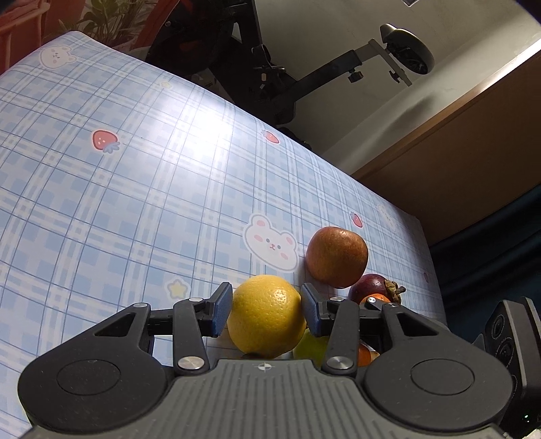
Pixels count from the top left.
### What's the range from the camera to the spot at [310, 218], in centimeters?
30.6 centimeters

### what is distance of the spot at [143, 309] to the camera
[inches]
3.3 inches

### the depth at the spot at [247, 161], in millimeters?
280 millimeters

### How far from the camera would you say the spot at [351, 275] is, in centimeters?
23.2 centimeters

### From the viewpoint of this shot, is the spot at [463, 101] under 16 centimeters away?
No

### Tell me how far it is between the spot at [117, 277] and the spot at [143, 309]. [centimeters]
8.5 centimeters

